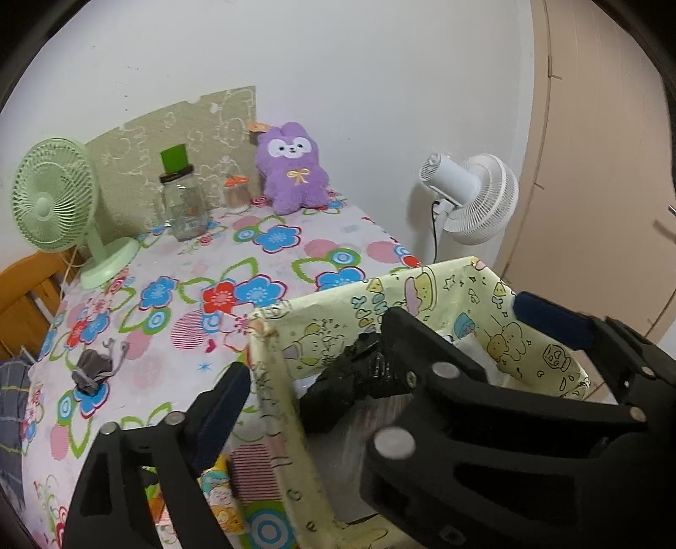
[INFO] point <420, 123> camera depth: 24.1 inches
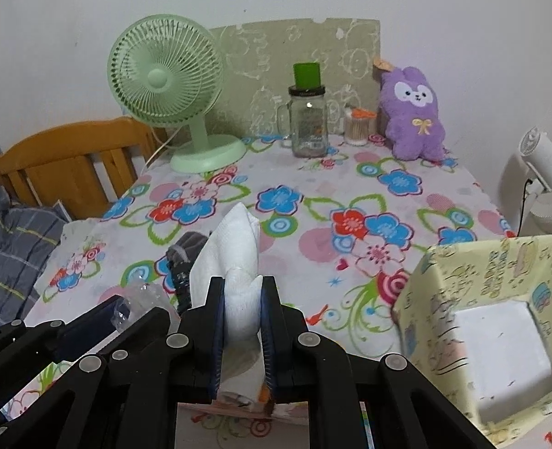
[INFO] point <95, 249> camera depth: 14.8 inches
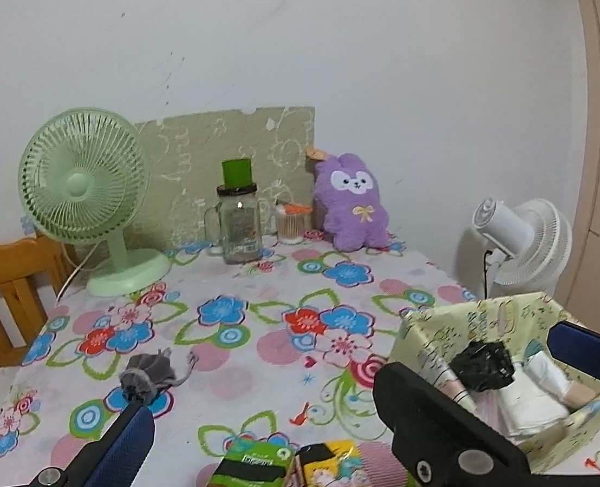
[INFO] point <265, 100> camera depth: 25.7 inches
